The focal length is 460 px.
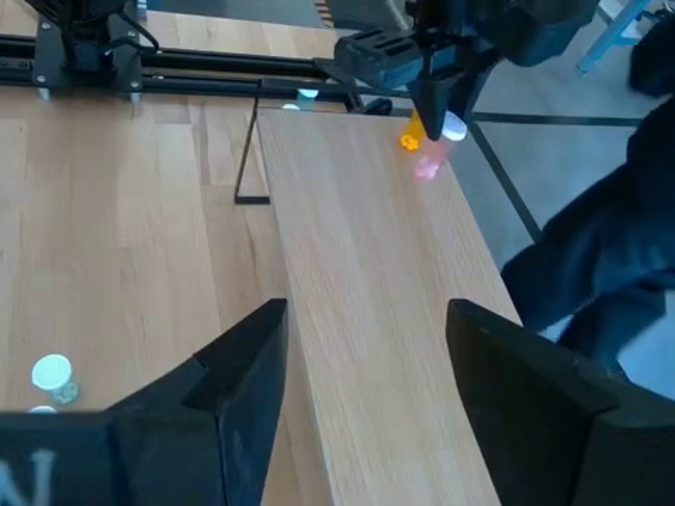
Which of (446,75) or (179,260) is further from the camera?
(179,260)

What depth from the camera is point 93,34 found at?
537 millimetres

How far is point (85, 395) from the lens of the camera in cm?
39.1

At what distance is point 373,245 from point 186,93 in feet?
1.33

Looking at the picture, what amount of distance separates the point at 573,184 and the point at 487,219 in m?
0.69

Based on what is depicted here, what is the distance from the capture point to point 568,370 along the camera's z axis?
0.07 meters

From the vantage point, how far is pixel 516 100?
2585mm

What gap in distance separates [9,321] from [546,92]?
9.842 ft

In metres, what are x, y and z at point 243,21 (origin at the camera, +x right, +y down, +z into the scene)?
(-0.160, -0.395, 0.758)

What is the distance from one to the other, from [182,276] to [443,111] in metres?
0.31

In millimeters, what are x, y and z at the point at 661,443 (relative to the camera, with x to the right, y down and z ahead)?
(33, 20, 47)

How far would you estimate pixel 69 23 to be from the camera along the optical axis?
51.1 cm

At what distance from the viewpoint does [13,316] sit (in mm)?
406

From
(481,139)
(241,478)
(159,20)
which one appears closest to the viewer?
(241,478)

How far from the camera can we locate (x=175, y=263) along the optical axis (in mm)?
487

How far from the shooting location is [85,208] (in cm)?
48.9

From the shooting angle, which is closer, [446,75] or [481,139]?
[446,75]
